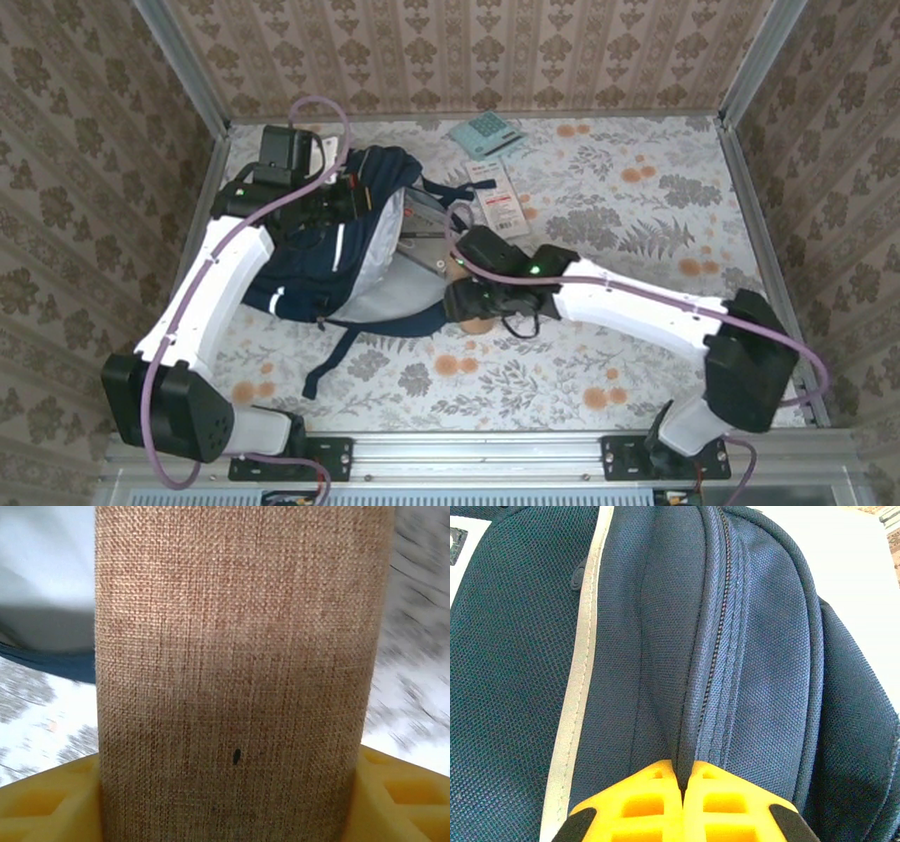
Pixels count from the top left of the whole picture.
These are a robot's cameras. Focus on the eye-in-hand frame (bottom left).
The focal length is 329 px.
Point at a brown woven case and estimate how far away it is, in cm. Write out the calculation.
Location: (242, 607)
Opposite edges: (96, 641), (376, 641)
Size in the image = 376 - 96 = 280 px
True size ≈ 5.7 cm
Distance = focal length × true size / size in the image = 329 × 5.7 / 280 = 6.7 cm
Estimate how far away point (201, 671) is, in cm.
6.4
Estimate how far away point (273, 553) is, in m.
0.061
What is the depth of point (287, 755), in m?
0.066
